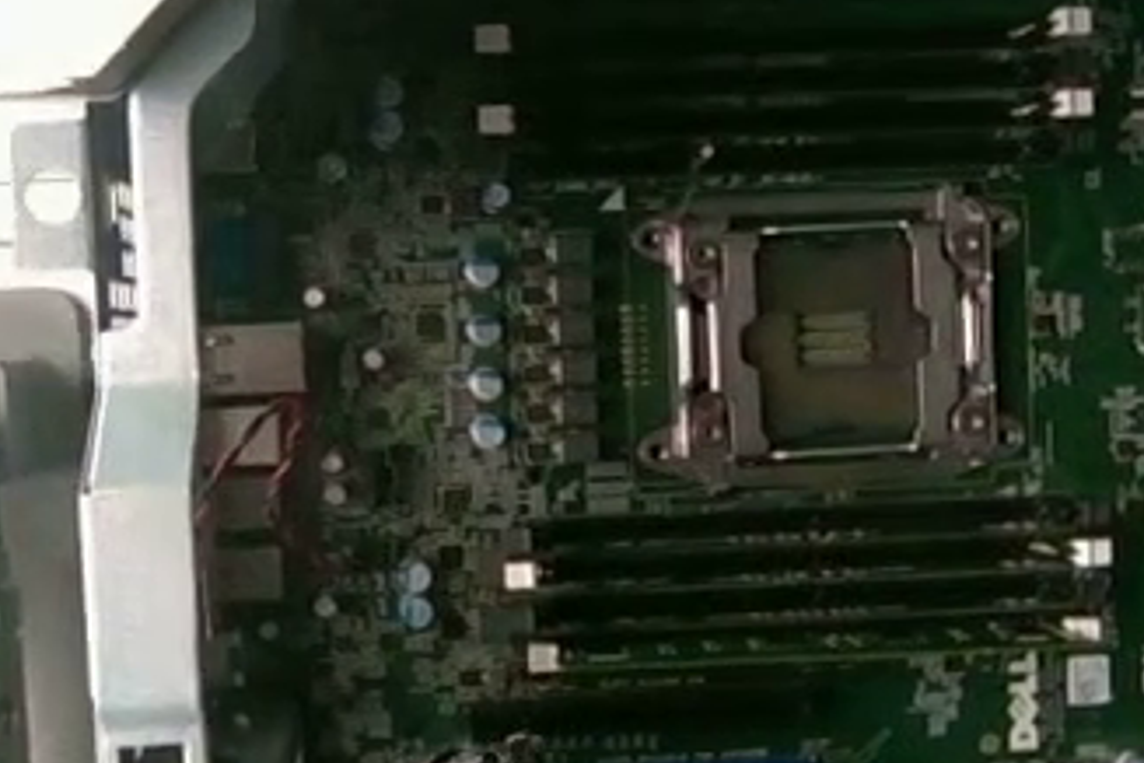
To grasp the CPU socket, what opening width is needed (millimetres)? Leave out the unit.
83

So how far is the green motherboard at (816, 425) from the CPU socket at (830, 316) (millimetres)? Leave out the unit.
29

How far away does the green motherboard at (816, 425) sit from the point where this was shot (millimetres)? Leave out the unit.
361

